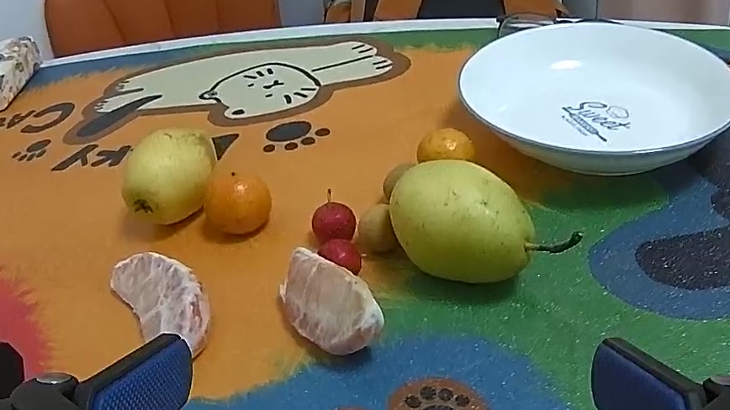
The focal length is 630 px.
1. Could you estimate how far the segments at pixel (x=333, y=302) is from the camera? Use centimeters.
Roughly 29.3cm.
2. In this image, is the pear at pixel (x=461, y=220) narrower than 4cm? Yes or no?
No.
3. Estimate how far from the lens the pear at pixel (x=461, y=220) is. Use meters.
Roughly 0.301m.
